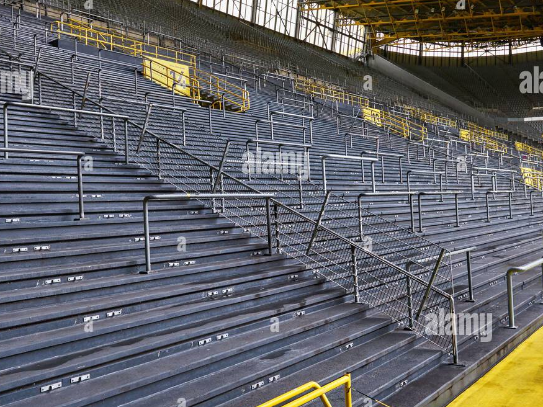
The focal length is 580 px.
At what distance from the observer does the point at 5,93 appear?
11194mm

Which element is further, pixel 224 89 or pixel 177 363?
pixel 224 89

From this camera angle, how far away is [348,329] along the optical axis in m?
6.74

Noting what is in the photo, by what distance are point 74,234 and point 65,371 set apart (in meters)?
2.57

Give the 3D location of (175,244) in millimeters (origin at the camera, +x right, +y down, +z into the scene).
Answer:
(-1222, 519, 7449)

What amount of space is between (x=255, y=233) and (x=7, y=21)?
1363 cm

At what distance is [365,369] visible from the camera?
5.99m

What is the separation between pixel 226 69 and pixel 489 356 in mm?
20574

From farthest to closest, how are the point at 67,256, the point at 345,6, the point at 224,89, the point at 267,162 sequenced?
the point at 345,6, the point at 224,89, the point at 267,162, the point at 67,256

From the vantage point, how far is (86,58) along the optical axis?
1745 cm

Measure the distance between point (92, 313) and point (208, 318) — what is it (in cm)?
123

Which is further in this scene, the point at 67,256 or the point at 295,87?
the point at 295,87

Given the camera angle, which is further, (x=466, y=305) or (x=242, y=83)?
(x=242, y=83)

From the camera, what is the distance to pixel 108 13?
26087 millimetres

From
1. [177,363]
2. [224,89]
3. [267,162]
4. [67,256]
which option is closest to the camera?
[177,363]

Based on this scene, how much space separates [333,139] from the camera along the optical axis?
17.8 metres

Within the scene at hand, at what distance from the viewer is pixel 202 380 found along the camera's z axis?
5080mm

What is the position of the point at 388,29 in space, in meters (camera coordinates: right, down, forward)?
(9.22, -13.68, 45.35)

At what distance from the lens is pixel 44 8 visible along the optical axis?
864 inches

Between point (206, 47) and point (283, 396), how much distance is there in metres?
26.8

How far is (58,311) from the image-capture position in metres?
5.19

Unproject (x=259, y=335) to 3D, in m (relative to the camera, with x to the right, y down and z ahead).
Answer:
(-0.13, 1.36, 6.00)

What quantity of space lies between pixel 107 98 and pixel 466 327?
9.04 metres
